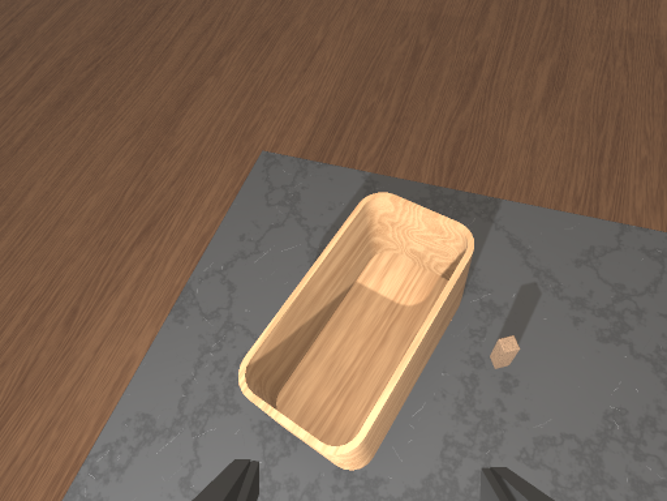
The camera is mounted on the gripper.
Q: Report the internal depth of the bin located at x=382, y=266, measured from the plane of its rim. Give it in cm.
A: 12
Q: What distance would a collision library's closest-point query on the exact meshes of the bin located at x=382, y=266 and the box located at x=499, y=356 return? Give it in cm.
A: 5
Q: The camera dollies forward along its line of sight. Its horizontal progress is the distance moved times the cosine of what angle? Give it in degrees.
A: 58
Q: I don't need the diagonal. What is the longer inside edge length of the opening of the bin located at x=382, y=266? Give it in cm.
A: 24
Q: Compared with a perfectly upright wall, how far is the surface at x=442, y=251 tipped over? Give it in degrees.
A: 0
